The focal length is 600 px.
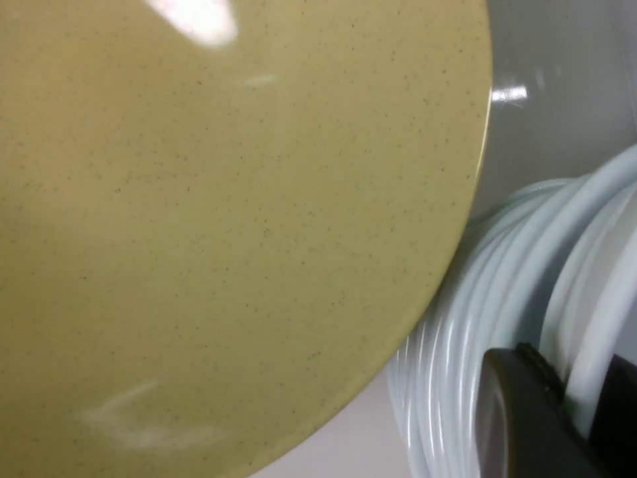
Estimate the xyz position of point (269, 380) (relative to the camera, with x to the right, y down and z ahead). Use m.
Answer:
(-0.013, 0.039, 0.165)

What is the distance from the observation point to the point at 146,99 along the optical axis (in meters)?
0.231

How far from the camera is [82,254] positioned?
0.215 metres

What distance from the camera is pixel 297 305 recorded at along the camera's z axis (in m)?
0.179

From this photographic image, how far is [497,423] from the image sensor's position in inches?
3.69

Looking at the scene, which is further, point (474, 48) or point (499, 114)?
point (499, 114)

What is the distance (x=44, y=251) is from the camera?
21.4cm

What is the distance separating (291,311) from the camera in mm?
179

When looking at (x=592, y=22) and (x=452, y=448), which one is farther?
(x=592, y=22)

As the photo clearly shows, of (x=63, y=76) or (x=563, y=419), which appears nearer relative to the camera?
(x=563, y=419)

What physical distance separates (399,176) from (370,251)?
23 millimetres

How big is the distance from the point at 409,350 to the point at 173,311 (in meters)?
0.078

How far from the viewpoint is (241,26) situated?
22.3 cm

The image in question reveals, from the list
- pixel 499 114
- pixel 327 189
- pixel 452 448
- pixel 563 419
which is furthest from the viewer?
pixel 499 114

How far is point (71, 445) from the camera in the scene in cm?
16.0

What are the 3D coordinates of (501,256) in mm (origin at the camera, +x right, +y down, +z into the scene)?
(46, 4, 150)

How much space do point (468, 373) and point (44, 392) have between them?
0.387ft

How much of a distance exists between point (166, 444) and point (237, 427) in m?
0.019

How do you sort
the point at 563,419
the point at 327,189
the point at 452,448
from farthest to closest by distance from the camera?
1. the point at 327,189
2. the point at 452,448
3. the point at 563,419

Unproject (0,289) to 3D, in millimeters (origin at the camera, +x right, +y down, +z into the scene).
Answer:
(-105, 17, 200)

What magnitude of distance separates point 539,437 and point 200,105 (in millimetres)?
181

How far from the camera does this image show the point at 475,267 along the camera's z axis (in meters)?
0.155

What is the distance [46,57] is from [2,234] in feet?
0.227
